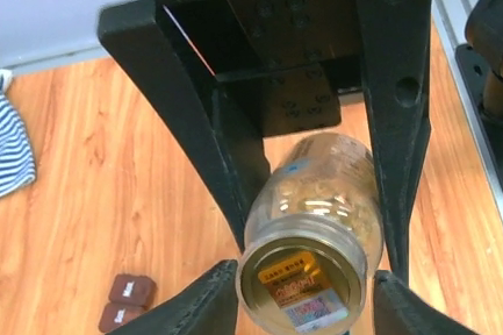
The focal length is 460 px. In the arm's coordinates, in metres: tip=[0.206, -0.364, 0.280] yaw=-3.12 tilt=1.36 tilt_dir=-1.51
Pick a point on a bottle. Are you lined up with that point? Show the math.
Bottle: at (314, 226)
Spot straight below the gripper: (304, 274)
Error right in the picture ≈ 0.007 m
Error up in the picture ≈ 0.007 m
Picture right, in the arm's axes = (cos(yaw), sin(yaw)) = (cos(-3.12), sin(-3.12)) = (-1.000, -0.022)
Picture up, in the arm's axes = (-sin(yaw), cos(yaw)) = (0.022, -1.000)
Move = error right × picture right + error up × picture up = 0.007 × (-1.000, -0.022) + 0.007 × (0.022, -1.000) = (-0.007, -0.007) m
Goal = tip + move = (0.206, -0.364) + (-0.007, -0.007) = (0.199, -0.371) m
Length of the move = √((-0.007)² + (-0.007)²) = 0.010 m
Lined up (within 0.02 m)? 0.010 < 0.02, so yes
